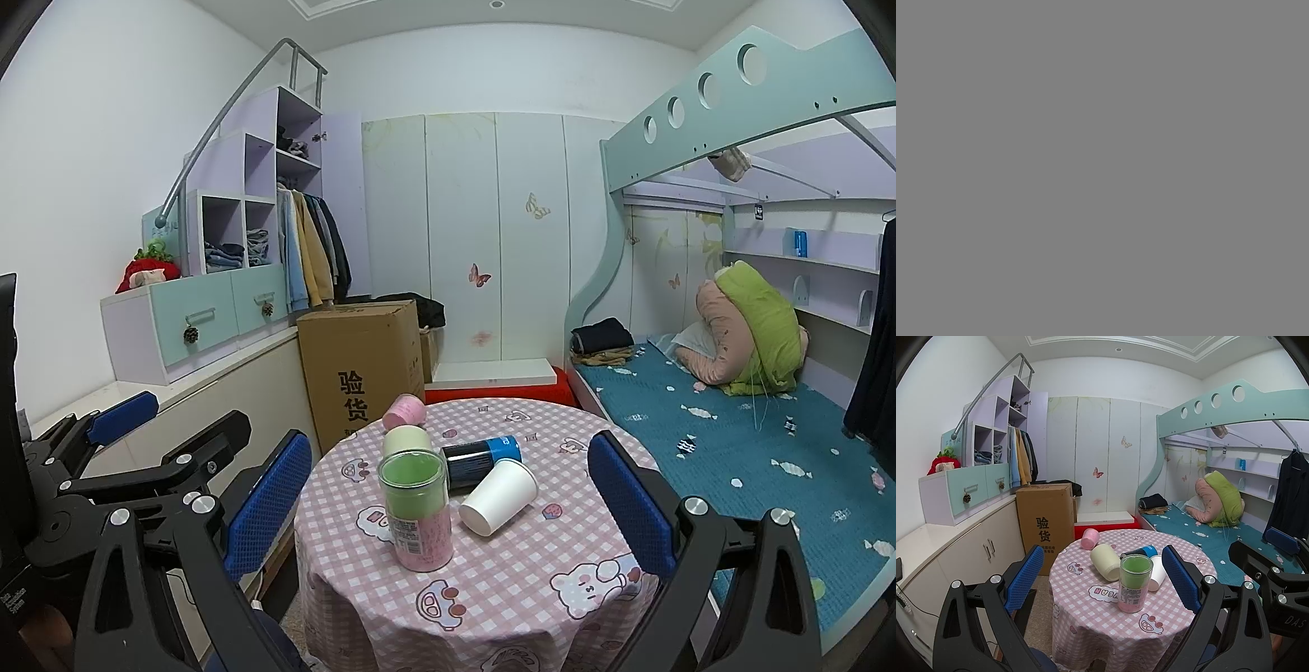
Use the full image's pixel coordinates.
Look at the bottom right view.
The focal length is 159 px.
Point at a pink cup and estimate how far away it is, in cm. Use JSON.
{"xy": [1089, 539], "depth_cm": 56.7}
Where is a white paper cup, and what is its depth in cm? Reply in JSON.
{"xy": [1156, 576], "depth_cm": 35.1}
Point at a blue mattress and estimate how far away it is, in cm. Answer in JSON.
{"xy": [1218, 540], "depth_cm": 106.5}
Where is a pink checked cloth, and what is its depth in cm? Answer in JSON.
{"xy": [1102, 620], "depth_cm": 27.6}
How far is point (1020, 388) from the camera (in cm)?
124.1
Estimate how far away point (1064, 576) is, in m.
0.426
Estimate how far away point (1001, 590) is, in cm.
6.3
